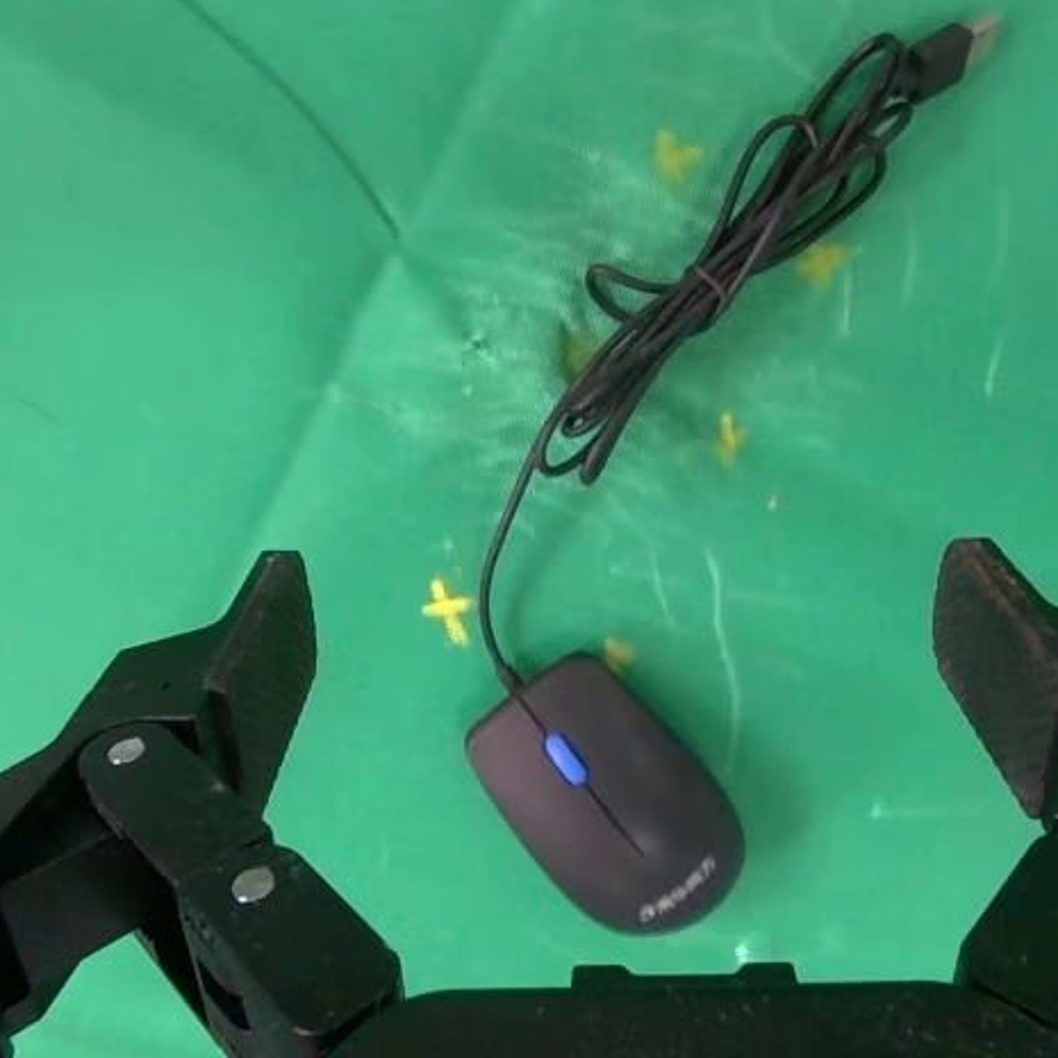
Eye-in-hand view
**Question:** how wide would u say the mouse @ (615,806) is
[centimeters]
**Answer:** 6.0 centimeters

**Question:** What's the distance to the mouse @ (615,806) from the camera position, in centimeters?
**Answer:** 31.1 centimeters

